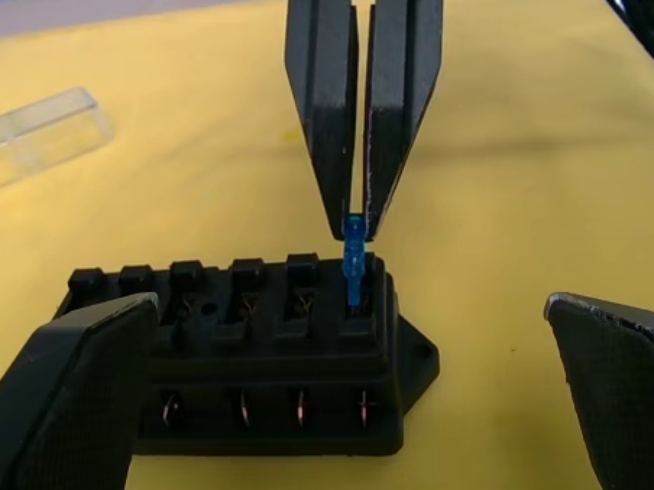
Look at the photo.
(1) Camera distance of the blue fuse @ (352, 271)? I need it in inches.
Solution: 5.2
(2) What's the distance to the spot at (83, 360) from the camera position? I need it in inches.
Solution: 2.7
(3) Is the spot at (181, 321) nearer to the camera than the spot at (129, 159), or the other way round?
Solution: spot at (181, 321)
(4) which of the spot at (313, 291) and the spot at (97, 135) does the camera see from farther away
Solution: spot at (97, 135)
